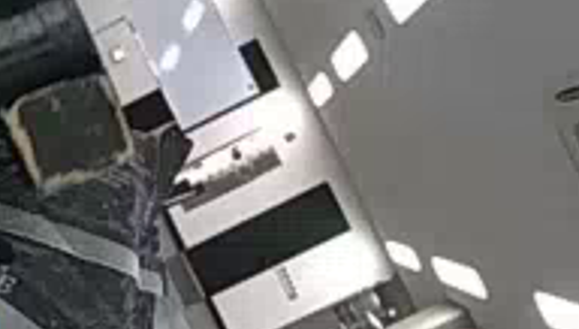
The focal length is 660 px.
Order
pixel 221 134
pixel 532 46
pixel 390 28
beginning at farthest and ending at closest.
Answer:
1. pixel 221 134
2. pixel 390 28
3. pixel 532 46

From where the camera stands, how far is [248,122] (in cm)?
687.7

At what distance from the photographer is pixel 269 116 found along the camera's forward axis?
272.11 inches

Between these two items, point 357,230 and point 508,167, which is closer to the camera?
point 508,167

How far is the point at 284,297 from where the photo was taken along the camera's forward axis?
713.0 cm

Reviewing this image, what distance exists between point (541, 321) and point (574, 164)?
5.403 ft

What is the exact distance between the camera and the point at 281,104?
22.720ft

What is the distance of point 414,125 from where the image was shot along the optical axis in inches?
201.01

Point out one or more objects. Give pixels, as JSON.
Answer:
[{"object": "grey strip", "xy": [52, 233]}]

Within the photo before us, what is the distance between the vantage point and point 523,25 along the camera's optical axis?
3.391 m

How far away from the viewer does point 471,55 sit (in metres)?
3.937

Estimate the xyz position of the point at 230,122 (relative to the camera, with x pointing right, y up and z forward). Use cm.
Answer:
(-62.9, 43.4, 684.1)

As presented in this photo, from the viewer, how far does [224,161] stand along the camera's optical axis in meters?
6.870

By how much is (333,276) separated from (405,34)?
3.390m

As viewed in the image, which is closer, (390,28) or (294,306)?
(390,28)

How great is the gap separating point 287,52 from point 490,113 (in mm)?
3195

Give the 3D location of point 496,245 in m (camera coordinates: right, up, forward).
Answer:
(1.417, -0.581, 4.858)

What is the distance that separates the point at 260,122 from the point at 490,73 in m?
3.343
